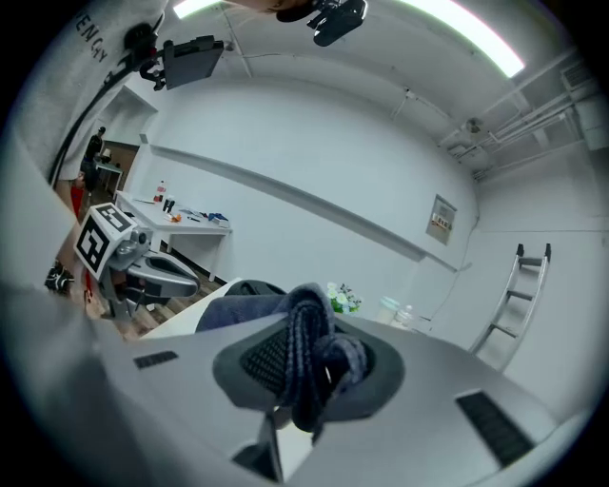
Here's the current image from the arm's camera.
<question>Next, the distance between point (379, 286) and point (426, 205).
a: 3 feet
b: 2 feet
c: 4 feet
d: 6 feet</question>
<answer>c</answer>
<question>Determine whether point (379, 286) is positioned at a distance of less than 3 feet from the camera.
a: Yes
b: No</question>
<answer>b</answer>
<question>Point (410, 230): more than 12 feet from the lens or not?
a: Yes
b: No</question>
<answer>b</answer>
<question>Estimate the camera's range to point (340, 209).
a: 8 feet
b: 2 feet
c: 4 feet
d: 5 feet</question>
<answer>d</answer>
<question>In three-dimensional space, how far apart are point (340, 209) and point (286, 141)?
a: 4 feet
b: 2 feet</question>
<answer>a</answer>
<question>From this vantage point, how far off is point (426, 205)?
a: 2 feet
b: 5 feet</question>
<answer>b</answer>
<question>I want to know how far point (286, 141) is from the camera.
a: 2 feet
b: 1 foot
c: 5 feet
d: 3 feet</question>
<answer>c</answer>
